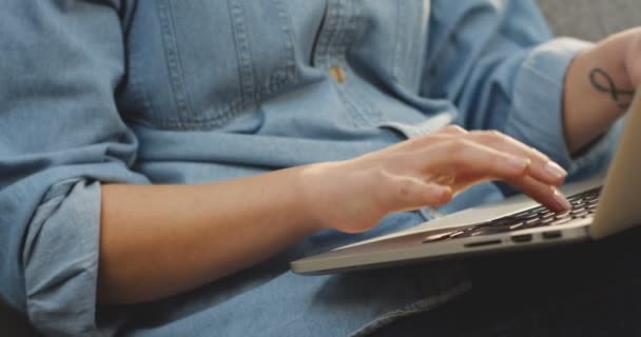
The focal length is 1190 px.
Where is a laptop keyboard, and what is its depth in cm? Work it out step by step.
Location: (526, 218)
Edge pixels: (423, 241), (598, 201)
Apparent size = sqrt((598 - 423)^2 + (241 - 201)^2) = 180 px
True size ≈ 11.5 cm
Distance = focal length * true size / apparent size = 1190 * 11.5 / 180 = 76.0 cm
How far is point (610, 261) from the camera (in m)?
0.753
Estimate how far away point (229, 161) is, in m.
0.937
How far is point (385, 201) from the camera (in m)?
0.779
